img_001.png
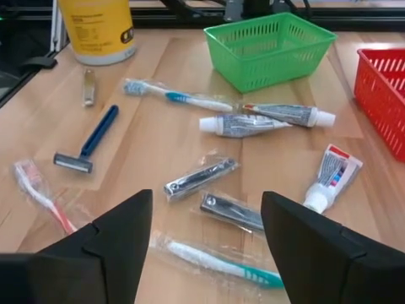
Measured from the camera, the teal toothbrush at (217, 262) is 206 mm away.
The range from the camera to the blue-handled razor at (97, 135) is 308 mm.
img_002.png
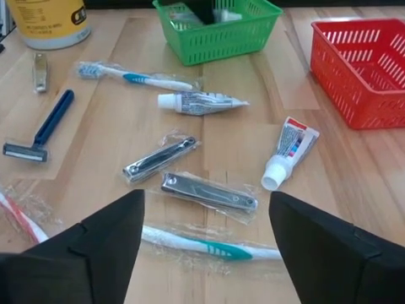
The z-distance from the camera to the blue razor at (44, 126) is 281 mm.
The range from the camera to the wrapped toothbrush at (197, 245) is 200 mm.
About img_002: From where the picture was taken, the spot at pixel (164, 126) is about 296 mm away.
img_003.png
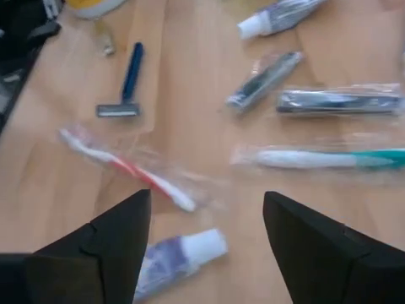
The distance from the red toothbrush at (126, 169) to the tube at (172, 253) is 87 mm.
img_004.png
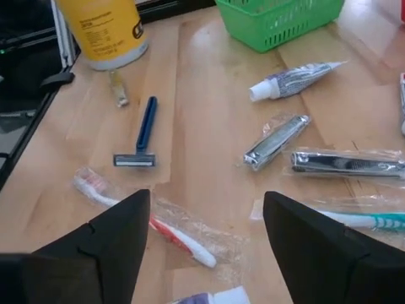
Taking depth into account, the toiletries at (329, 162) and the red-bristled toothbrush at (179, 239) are 125 mm apart.
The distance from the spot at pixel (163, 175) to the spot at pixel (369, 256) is 203 mm.
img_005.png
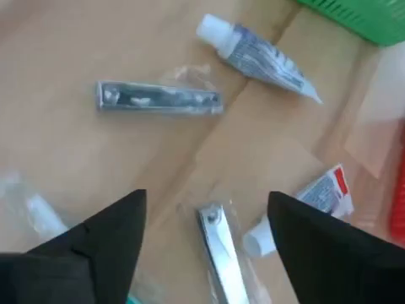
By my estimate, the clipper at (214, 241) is 155 mm from the camera.
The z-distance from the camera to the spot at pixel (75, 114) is 147 mm.
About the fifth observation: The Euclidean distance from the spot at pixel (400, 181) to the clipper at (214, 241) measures 174 mm.
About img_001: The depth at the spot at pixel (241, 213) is 234 mm.
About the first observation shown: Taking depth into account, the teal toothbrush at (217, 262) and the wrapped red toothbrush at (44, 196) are 172 mm apart.
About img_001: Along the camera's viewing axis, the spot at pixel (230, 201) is 242 mm out.
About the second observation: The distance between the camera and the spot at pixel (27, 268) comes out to 39 mm.
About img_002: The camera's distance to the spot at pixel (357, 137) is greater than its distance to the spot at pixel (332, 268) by 221 mm.
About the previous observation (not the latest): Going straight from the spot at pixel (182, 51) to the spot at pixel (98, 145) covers 205 mm.
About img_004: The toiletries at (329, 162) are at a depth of 211 mm.
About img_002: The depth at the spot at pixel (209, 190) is 234 mm.
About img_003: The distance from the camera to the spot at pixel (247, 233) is 168 mm.
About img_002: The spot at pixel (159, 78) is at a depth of 353 mm.
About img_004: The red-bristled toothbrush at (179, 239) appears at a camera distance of 192 mm.
